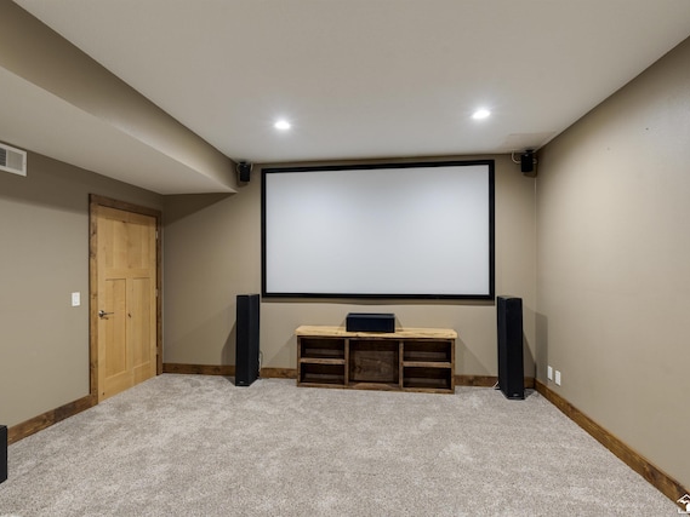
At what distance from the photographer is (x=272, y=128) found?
138 inches

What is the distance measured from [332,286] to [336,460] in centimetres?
224

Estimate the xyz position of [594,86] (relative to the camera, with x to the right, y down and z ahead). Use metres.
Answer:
(1.78, -1.23, 2.72)

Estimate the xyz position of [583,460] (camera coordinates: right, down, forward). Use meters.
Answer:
(1.68, 1.42, 2.67)

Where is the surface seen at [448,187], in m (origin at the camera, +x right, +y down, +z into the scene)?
(1.20, -0.83, 4.40)

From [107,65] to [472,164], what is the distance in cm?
359

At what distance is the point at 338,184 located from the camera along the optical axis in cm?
457

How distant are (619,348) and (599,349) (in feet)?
0.83

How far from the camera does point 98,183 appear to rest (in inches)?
148

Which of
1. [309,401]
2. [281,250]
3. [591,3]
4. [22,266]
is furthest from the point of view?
[281,250]

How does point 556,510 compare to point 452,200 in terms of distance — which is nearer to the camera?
point 556,510

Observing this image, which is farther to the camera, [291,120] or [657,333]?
[291,120]

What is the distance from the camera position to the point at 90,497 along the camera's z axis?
7.12 feet

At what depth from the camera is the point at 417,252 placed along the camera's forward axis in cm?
444

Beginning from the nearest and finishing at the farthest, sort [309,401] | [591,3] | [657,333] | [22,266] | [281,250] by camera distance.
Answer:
[591,3], [657,333], [22,266], [309,401], [281,250]

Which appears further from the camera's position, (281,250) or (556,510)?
(281,250)

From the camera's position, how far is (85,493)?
2.20 m

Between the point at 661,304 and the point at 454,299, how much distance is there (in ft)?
7.09

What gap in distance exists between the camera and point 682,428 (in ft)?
7.16

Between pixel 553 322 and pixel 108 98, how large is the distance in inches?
168

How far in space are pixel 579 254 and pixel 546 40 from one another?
192 cm

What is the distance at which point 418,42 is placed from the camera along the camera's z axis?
2.16 meters

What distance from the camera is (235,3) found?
1.82m
